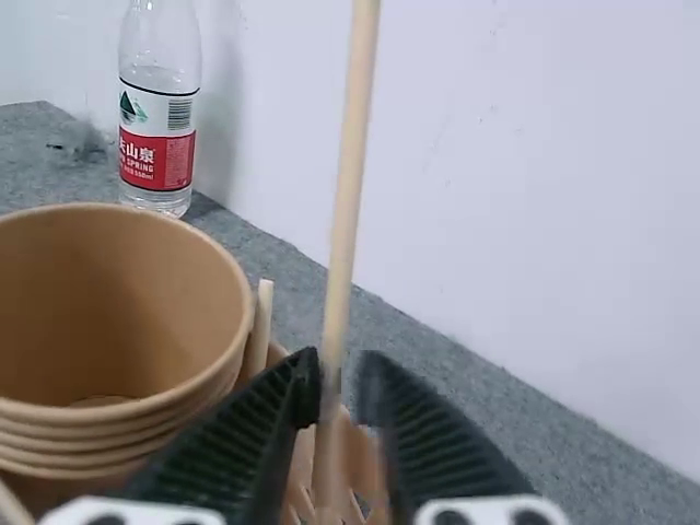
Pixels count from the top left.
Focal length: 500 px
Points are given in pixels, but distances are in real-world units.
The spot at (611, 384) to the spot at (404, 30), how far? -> 30.0cm
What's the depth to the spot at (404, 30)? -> 34.8cm
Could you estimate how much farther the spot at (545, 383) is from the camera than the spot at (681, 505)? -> 6.7cm
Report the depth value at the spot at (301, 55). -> 39.4cm
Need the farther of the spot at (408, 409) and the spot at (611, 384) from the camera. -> the spot at (611, 384)
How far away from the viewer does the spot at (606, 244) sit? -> 33.7cm
